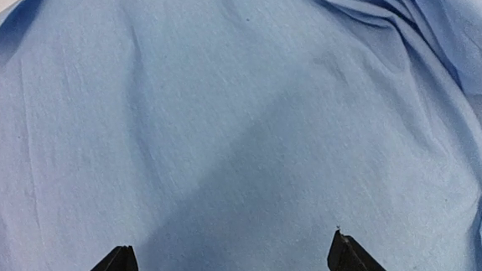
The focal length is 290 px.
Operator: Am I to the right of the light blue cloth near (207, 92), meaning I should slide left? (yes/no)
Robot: Yes.
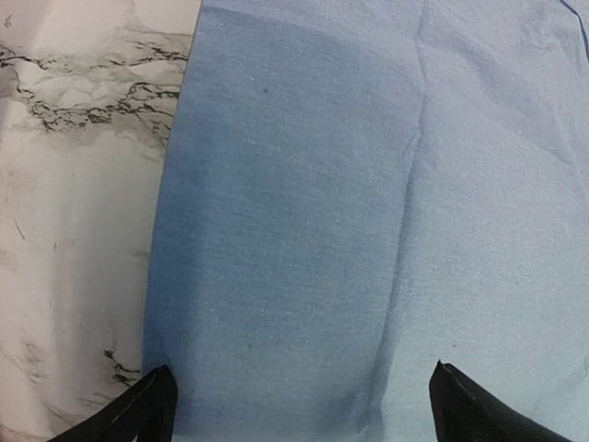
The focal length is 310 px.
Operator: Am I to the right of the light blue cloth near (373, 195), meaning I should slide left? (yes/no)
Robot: No.
